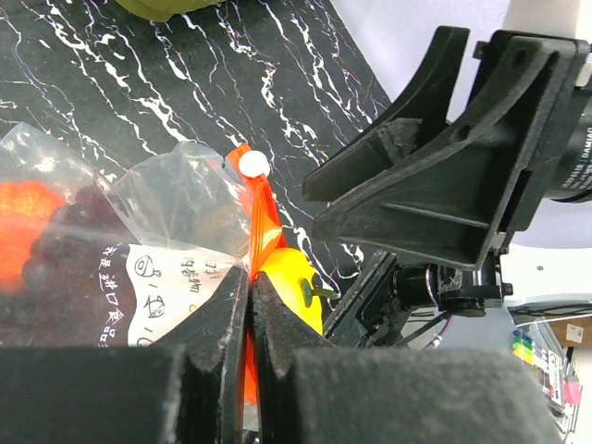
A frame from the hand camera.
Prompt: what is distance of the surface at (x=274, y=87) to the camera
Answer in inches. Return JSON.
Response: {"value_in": 21}

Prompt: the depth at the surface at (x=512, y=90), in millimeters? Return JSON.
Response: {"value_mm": 163}

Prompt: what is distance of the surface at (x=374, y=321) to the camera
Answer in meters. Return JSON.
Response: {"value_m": 0.54}

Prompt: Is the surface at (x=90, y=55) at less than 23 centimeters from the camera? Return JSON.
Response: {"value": false}

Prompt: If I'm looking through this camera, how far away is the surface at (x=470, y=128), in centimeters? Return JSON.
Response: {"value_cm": 17}

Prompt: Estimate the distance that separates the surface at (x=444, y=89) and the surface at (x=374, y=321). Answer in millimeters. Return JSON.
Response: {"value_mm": 377}

